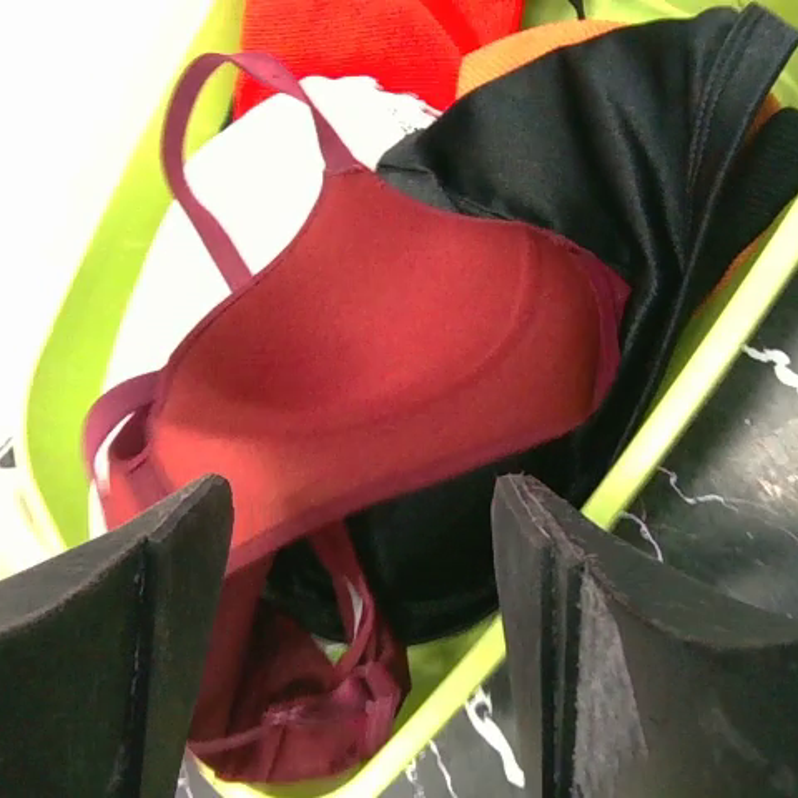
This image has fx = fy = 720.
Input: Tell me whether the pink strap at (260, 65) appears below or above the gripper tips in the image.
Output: In the image, the pink strap at (260, 65) is above the gripper tips.
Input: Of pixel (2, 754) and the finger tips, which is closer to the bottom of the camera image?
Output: Pixel (2, 754) is closer to the bottom edge than the finger tips.
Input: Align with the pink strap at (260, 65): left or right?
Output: Hmm, left.
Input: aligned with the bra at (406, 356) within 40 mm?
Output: Yes
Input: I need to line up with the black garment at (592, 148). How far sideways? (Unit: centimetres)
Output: Looks like 7.3 cm to the right.
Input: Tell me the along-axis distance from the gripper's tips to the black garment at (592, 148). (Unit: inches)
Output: About 5.1 in along the axis.
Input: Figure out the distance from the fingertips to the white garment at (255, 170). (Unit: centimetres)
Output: Approximately 18.2 cm.
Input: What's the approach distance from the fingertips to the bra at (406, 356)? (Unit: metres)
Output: Estimated 0.052 m.
